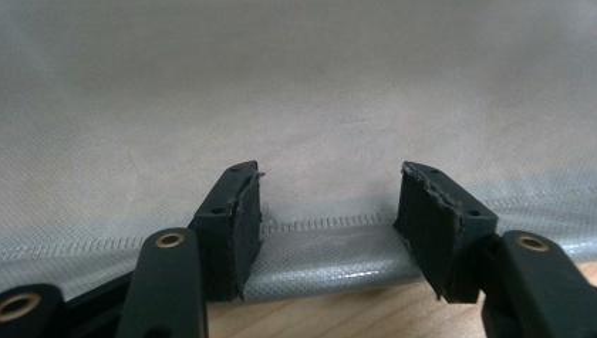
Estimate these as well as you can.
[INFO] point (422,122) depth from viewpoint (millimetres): 147
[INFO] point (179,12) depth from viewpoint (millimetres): 186
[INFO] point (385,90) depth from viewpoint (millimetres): 161
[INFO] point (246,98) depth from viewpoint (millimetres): 157
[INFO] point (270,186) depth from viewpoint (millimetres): 117
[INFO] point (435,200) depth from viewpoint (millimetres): 78
